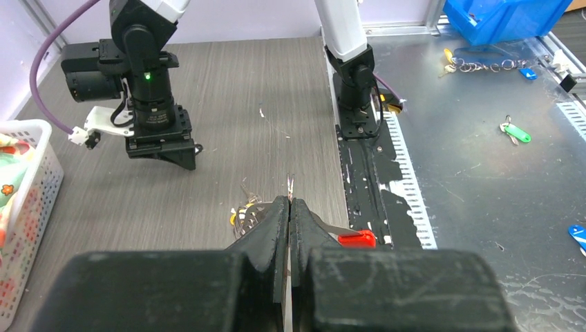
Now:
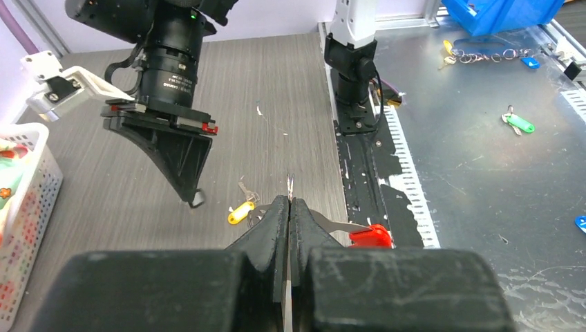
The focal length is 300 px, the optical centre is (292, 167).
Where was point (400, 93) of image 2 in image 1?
[401, 100]
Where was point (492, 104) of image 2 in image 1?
[490, 113]
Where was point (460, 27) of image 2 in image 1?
[460, 36]
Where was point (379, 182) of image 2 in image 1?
[380, 187]
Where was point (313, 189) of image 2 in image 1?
[315, 192]
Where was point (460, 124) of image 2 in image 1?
[459, 132]
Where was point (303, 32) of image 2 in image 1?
[306, 36]
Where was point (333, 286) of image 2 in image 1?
on the gripper
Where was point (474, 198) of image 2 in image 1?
[472, 205]
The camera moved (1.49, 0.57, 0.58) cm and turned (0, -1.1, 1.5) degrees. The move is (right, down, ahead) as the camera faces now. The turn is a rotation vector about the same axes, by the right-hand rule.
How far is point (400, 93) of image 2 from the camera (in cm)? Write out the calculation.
Match in image 1: (401, 100)
Lens distortion: small
With the camera's turn undone = (401, 100) rotated by (0, 1.1, -1.5) degrees = (406, 97)
Parallax in x = 406 - 400 = 6 px, too small to triangulate
Estimated depth ≈ 63.3 cm
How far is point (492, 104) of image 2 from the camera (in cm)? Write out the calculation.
Match in image 1: (490, 113)
Lens distortion: small
With the camera's turn undone = (490, 113) rotated by (0, 1.1, -1.5) degrees = (497, 107)
Parallax in x = 497 - 492 = 5 px, too small to triangulate
Estimated depth ≈ 59.5 cm
